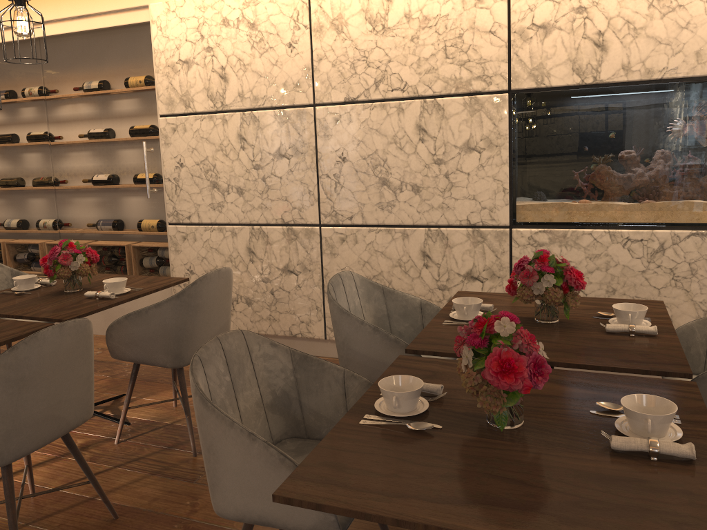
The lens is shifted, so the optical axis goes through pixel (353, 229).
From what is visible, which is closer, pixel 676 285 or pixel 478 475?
pixel 478 475

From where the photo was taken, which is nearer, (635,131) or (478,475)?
(478,475)

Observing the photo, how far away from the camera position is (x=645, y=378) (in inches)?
71.1

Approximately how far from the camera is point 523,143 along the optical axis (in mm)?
3554

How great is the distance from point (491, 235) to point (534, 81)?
36.2 inches

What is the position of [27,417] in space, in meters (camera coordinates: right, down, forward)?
(-1.10, 0.63, 2.06)

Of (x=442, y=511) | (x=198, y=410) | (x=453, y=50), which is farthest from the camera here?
(x=453, y=50)

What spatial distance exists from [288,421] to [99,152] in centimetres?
344

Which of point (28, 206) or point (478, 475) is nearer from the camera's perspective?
point (478, 475)

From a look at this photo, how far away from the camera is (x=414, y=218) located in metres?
3.84

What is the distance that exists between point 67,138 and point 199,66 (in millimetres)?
1399

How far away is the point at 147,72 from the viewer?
4.48 m

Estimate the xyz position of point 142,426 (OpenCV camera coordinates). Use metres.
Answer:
(-1.12, 1.05, 3.26)

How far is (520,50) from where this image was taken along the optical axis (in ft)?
11.4

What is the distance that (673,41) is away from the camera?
10.5ft

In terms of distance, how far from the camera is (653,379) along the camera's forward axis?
180 cm

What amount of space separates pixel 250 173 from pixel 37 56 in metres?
2.15

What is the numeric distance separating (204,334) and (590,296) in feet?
7.10

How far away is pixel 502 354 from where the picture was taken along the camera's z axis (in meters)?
1.43

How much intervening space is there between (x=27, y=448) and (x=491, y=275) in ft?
8.47

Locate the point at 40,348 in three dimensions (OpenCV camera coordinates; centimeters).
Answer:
(-105, 40, 205)

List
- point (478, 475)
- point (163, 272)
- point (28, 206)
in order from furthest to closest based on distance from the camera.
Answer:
point (28, 206) > point (163, 272) > point (478, 475)

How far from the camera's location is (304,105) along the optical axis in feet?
13.2
